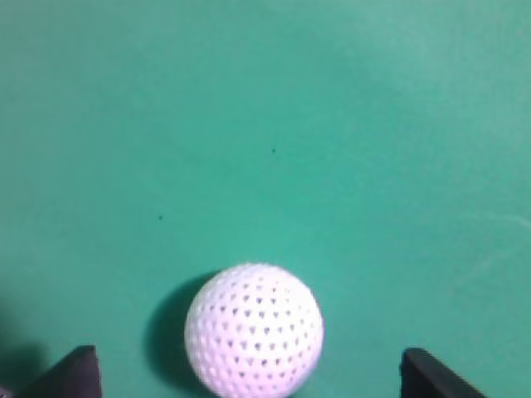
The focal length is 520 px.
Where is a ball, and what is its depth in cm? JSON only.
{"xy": [254, 333], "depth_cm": 13.5}
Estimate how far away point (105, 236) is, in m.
0.172
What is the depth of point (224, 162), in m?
0.160
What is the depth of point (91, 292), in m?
0.179
